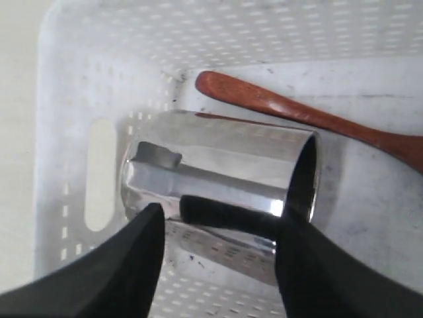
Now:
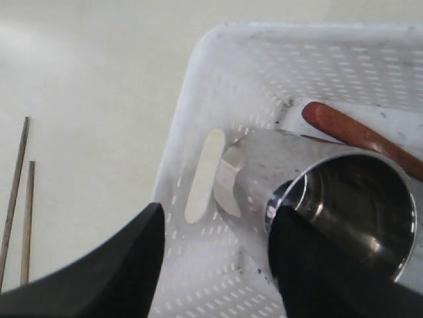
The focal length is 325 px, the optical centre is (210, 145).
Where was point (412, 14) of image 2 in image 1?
out of view
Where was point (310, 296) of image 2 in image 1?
on the gripper
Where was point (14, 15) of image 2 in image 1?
out of view
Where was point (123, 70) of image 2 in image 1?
out of view
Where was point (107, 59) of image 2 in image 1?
out of view
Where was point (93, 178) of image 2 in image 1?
out of view
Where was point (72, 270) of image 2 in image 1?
on the gripper
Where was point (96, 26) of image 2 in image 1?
out of view
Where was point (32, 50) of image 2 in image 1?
out of view
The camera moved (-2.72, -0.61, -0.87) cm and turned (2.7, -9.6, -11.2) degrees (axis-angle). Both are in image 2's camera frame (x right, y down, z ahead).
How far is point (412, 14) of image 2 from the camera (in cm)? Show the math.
Match in image 1: out of view, so can't triangulate
Depth ≈ 19.0 cm
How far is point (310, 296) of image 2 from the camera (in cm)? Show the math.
Match in image 1: it moves with the camera, so can't triangulate
Depth ≈ 8.1 cm
